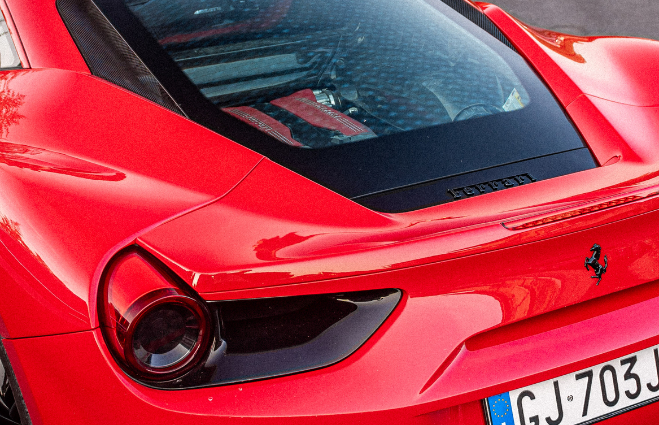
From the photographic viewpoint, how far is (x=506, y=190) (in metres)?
2.02

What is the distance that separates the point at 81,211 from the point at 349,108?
2.23 feet

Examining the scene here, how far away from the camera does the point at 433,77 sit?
2.53 m

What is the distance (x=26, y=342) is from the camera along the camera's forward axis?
2.00 m

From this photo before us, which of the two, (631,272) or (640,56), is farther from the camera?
(640,56)

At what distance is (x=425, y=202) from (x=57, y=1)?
1222mm

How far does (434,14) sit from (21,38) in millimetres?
1090

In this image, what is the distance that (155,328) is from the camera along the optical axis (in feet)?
5.86

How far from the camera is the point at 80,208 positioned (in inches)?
79.5

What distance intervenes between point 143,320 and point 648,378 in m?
1.00

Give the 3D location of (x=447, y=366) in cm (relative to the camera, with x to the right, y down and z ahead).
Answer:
(21, 28, 185)

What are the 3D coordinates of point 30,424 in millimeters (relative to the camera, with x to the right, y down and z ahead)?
(-605, 428, 2066)

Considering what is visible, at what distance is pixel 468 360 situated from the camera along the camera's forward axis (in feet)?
6.12

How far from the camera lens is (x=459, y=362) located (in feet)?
6.09

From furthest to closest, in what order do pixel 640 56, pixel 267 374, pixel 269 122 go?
pixel 640 56 → pixel 269 122 → pixel 267 374

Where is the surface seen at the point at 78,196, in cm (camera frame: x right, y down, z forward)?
(-50, -3, 206)

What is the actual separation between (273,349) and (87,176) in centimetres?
59

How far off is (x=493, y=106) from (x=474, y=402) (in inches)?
31.8

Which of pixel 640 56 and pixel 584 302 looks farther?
pixel 640 56

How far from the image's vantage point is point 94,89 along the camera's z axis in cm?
241

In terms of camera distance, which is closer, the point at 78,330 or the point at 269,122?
the point at 78,330

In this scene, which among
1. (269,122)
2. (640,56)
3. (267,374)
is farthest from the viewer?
(640,56)

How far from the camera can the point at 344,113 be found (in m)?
2.34
